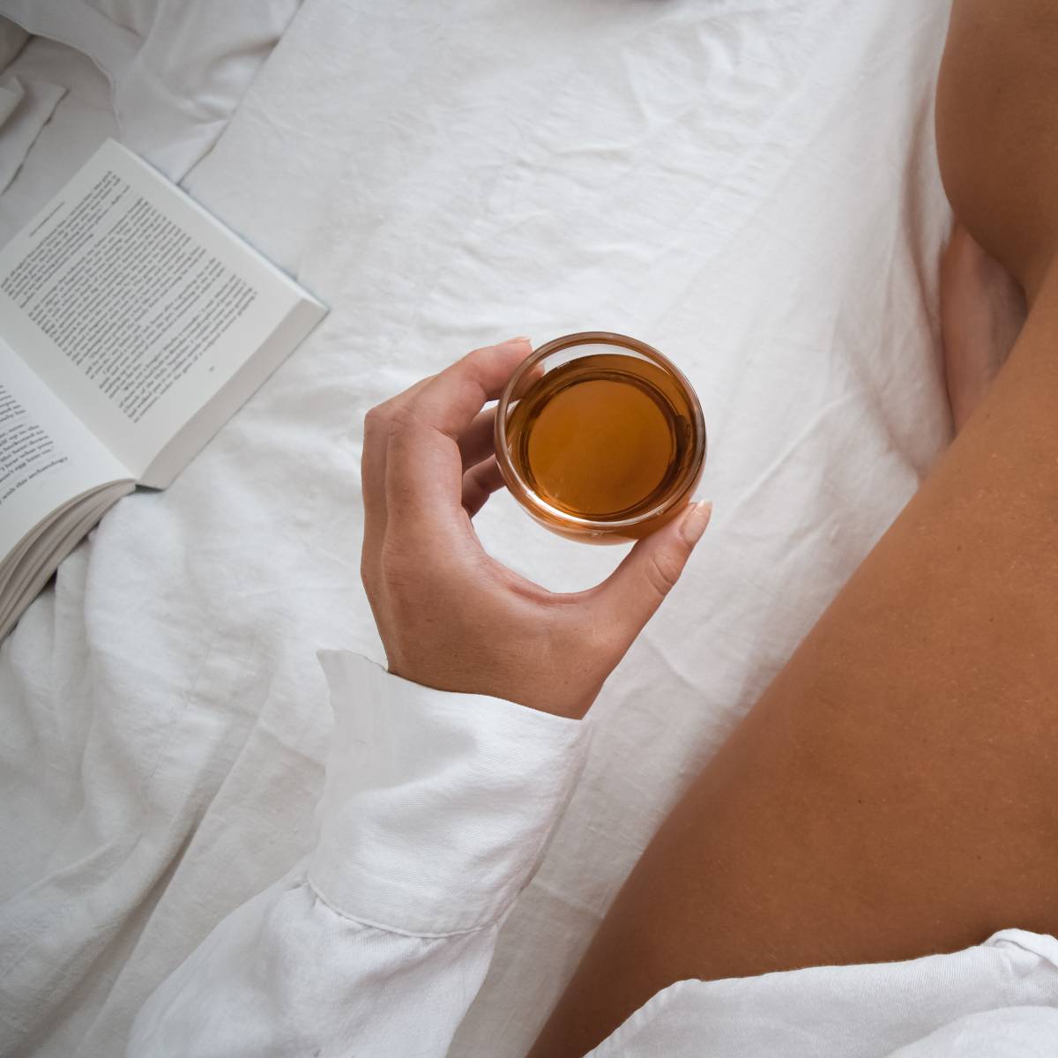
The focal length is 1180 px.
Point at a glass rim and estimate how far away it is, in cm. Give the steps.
Location: (556, 511)
Opposite edges: (493, 430), (704, 430)
Apparent size = 704 − 493 = 211 px
Physical size ≈ 7.7 cm
Distance = focal length × physical size ÷ apparent size = 1180 × 7.7 ÷ 211 = 43.1 cm
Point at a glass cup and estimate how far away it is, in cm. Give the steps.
Location: (601, 437)
Opposite edges: (527, 359), (673, 517)
Apparent size = √((673 − 527)² + (517 − 359)²) = 215 px
Physical size ≈ 8.1 cm
Distance = focal length × physical size ÷ apparent size = 1180 × 8.1 ÷ 215 = 44.5 cm
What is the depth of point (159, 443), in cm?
59.2
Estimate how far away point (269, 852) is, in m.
0.52
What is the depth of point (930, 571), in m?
0.45
